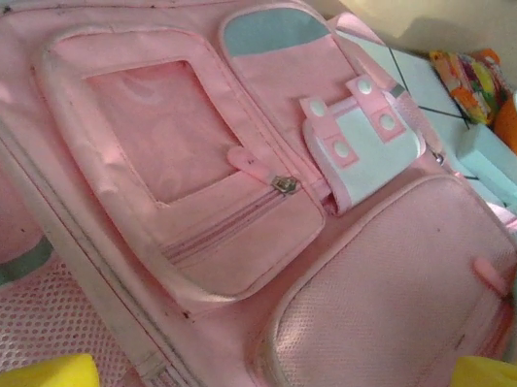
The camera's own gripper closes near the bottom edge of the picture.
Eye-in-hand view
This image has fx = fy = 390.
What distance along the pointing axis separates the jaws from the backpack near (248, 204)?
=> 5.4 inches
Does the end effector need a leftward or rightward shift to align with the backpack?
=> left
